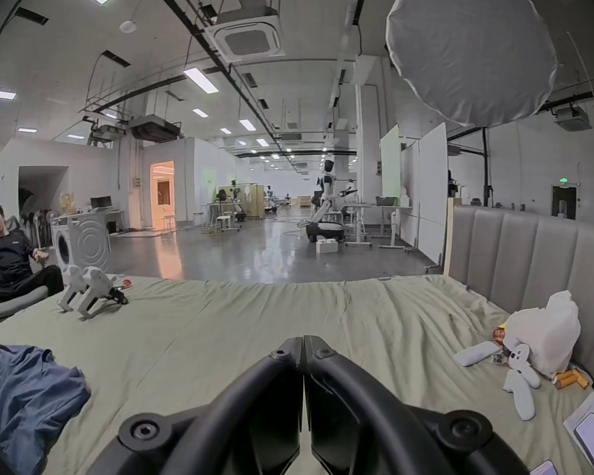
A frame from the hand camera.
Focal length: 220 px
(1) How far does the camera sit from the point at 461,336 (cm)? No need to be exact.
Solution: 47 cm, roughly.
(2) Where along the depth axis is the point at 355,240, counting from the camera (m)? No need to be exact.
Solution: About 4.07 m.
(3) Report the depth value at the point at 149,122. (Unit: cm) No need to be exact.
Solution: 502 cm from the camera.
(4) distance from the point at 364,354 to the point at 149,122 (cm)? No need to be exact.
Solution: It comes to 727 cm.
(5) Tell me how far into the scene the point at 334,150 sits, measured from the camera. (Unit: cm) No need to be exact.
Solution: The depth is 696 cm.
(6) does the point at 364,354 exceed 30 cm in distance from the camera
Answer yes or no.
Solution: yes
